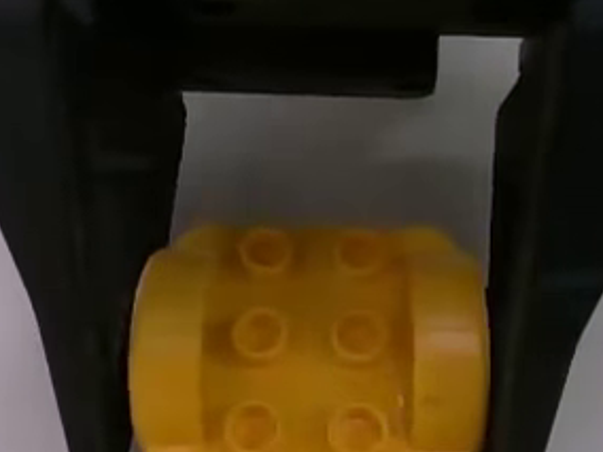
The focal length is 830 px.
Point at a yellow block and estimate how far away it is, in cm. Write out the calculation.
Position in the image: (285, 344)
Edges: (129, 372), (486, 362)
Size in the image = √((486 - 129)² + (372 - 362)²) = 357 px
Physical size ≈ 5.4 cm
Distance from the camera = focal length · physical size / size in the image = 830 · 5.4 / 357 = 12.6 cm
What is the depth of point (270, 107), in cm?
19.3
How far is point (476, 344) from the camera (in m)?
0.123
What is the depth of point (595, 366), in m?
0.156
